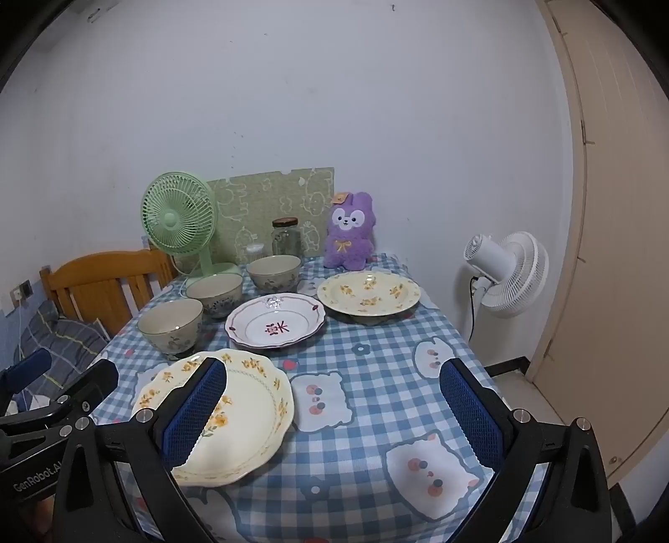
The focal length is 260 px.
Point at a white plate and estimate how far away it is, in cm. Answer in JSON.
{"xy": [272, 321], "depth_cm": 46.8}
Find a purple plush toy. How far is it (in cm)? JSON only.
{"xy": [349, 247], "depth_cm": 66.9}
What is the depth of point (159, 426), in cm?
5.8
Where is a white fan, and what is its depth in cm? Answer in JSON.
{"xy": [514, 266], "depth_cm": 62.8}
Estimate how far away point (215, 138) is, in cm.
62.0
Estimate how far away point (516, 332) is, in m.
1.022
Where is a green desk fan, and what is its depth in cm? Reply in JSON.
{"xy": [180, 214], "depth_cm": 49.6}
